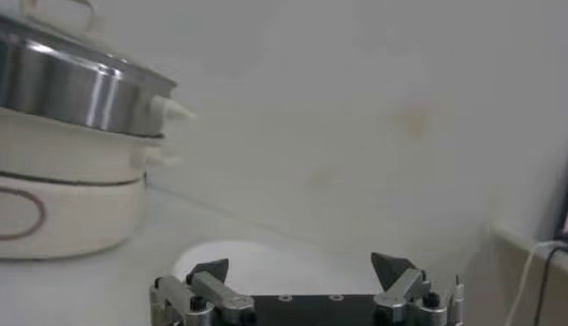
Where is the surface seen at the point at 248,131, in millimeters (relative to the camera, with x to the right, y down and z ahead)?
(-76, -67, 760)

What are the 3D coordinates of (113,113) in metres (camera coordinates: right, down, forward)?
(-0.175, -0.051, 0.365)

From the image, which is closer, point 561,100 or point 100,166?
point 100,166

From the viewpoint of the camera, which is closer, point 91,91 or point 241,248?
point 91,91

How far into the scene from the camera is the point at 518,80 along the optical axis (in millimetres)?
724

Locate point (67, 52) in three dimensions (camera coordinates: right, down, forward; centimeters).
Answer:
(-19.6, -10.0, 32.4)

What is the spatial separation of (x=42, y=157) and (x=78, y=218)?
0.075m

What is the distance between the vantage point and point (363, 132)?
74.7 centimetres

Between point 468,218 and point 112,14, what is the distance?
0.881 metres

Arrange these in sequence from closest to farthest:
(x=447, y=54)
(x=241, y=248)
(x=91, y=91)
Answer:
(x=91, y=91)
(x=241, y=248)
(x=447, y=54)

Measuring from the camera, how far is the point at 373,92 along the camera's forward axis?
0.738m

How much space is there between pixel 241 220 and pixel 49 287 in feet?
1.384

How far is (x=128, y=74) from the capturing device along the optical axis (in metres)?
0.366

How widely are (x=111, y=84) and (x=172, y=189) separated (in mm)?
441

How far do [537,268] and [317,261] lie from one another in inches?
16.06

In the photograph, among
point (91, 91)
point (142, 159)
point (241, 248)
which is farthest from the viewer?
point (241, 248)

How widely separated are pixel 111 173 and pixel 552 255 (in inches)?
26.51

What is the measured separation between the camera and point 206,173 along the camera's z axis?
0.767 m

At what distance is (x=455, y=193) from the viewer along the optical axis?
752 mm

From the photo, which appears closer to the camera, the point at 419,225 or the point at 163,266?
the point at 163,266

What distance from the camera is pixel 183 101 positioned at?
30.17 inches

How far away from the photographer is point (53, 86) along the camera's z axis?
12.71 inches

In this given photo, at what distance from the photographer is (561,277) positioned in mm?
526
